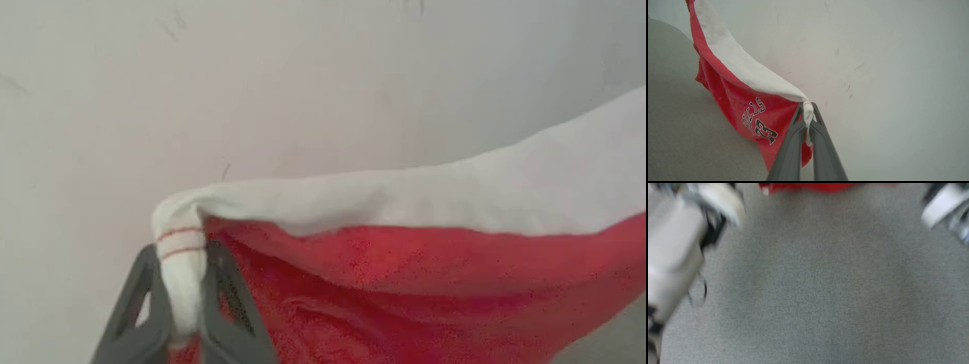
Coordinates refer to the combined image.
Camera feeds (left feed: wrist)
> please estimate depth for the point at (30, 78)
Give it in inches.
~9.5 in
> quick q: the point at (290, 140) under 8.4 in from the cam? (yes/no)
No
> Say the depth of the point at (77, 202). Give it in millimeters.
~282 mm
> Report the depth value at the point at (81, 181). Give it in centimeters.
~27.9 cm
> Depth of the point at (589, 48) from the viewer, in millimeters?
~529 mm
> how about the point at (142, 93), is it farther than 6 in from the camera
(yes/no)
Yes
